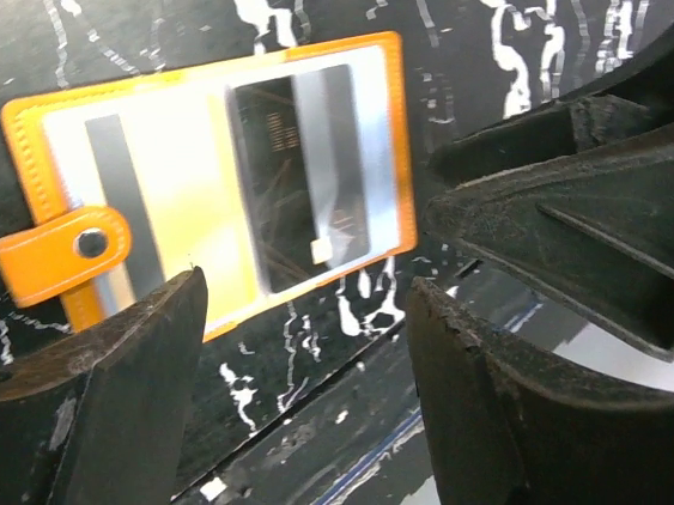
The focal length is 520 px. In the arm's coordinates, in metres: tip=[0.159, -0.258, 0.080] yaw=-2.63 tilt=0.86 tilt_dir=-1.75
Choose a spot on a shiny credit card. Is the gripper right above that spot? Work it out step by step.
Shiny credit card: at (309, 176)
Going straight down, the gripper lands at: (210, 238)
Offset right in the picture ≈ 0.045 m
Offset up in the picture ≈ 0.019 m
Picture right, in the arm's axes = (cos(yaw), sin(yaw)) = (cos(-2.63), sin(-2.63)) = (-0.872, -0.490)
Picture up, in the arm's axes = (-sin(yaw), cos(yaw)) = (0.490, -0.872)
Move = offset right * picture right + offset up * picture up = 0.045 * (-0.872, -0.490) + 0.019 * (0.490, -0.872) = (-0.030, -0.039) m
Goal = tip + move = (0.159, -0.258) + (-0.030, -0.039) = (0.129, -0.297) m
Distance to move = sqrt((-0.030)^2 + (-0.039)^2) = 0.049 m
Lined up (within 0.02 m)? 0.049 >= 0.02, so no
